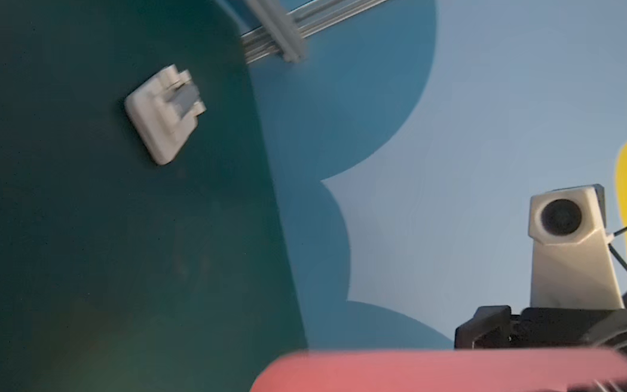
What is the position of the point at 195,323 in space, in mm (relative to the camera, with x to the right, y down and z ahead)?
(-120, 121, 379)

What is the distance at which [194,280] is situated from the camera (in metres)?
0.399

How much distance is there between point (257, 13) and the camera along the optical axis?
607 mm

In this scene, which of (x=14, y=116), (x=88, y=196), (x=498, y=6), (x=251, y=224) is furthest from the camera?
(x=498, y=6)

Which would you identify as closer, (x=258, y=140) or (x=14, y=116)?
(x=14, y=116)

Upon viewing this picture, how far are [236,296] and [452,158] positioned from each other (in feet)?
1.309

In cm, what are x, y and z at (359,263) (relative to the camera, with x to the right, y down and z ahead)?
(7.6, 11.6, 69.9)

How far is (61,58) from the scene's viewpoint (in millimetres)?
309

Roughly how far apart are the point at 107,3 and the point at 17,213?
22.8 centimetres

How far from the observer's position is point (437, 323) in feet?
2.175

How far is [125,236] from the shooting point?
320 mm

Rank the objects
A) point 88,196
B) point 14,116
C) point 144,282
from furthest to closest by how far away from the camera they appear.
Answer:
1. point 144,282
2. point 88,196
3. point 14,116

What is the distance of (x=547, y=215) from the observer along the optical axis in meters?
0.268

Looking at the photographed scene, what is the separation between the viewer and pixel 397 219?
0.686 m

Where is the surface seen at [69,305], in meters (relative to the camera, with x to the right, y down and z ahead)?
(-0.166, 0.069, 0.249)

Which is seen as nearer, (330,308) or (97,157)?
(97,157)

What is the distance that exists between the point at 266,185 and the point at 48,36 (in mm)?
397

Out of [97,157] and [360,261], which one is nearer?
[97,157]

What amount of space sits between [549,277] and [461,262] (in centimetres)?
40.8

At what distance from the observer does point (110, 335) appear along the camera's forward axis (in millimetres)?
276

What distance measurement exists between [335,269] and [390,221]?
0.394 feet

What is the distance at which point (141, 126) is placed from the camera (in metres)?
0.368

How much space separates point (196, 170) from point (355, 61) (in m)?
0.367
